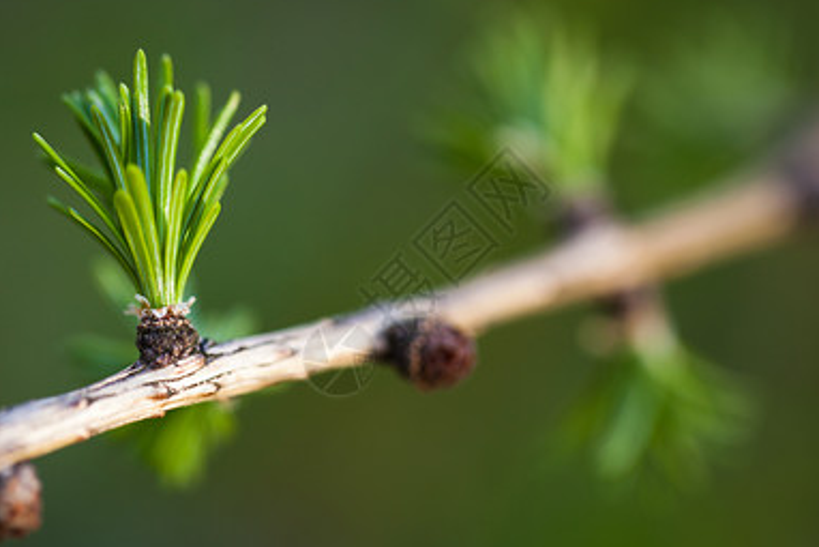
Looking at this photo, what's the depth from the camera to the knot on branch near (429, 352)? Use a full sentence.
The distance between the lens and the knot on branch near (429, 352) is 77 mm.

